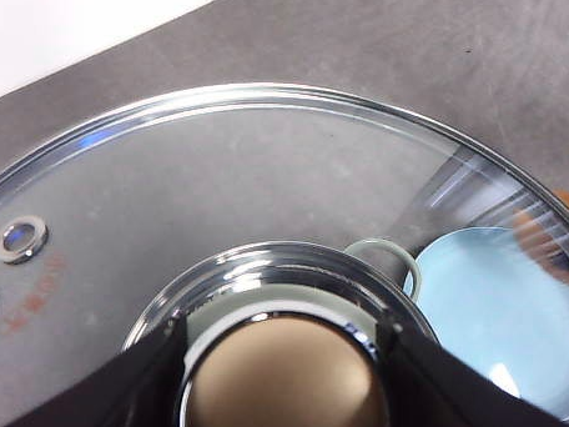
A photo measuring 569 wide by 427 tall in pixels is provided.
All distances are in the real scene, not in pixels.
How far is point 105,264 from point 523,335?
409mm

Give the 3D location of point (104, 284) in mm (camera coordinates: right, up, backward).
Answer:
(-174, -68, -547)

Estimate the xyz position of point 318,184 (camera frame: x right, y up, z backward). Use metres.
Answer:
(0.038, 0.033, -0.629)

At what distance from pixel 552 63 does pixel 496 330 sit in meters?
0.40

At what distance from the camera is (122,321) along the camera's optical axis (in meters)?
0.54

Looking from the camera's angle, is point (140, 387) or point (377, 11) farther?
point (377, 11)

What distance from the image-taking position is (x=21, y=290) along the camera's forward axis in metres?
0.53

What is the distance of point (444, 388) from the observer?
92 millimetres

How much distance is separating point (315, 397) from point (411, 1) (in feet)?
2.69

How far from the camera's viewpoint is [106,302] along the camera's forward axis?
54.0cm

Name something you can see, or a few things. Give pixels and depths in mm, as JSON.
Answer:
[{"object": "lid", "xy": [124, 216], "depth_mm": 581}, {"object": "plate", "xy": [497, 314], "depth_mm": 557}]

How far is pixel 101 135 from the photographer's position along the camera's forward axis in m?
0.23

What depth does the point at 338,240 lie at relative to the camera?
0.59 metres

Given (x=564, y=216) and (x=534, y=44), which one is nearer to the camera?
(x=564, y=216)

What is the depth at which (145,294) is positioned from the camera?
1.810ft

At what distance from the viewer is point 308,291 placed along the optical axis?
117mm

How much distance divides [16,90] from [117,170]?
0.26 meters

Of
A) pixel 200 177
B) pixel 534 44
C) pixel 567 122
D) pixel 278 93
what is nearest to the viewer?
pixel 278 93
